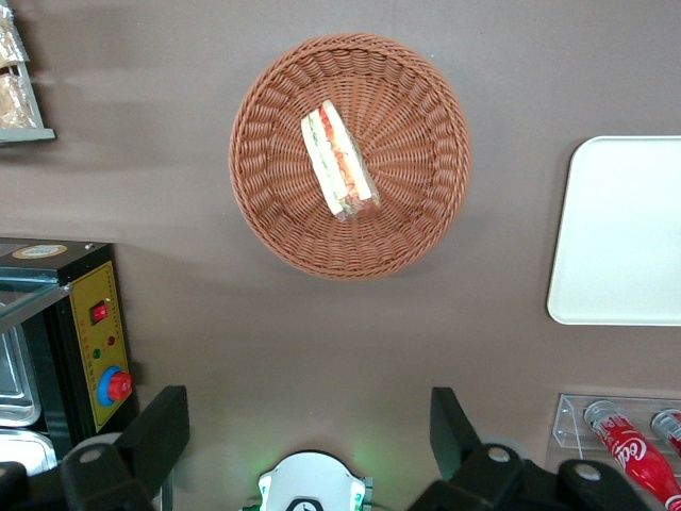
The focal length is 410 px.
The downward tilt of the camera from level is 72 deg.
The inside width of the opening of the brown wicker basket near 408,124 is 27.4 cm.
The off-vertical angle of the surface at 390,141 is 86 deg.
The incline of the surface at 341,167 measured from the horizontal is 42 deg.
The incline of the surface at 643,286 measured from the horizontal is 0 deg.
